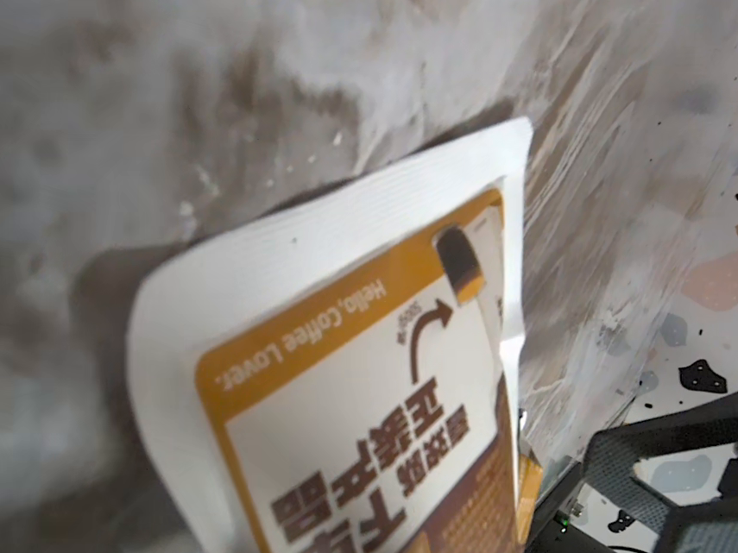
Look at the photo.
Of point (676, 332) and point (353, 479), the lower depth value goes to point (353, 479).
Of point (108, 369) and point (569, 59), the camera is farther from point (569, 59).
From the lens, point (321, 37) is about 77 mm away.
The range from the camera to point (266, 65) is 70 mm.
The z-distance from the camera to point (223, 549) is 79 mm.
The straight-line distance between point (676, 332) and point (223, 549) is 637 mm.
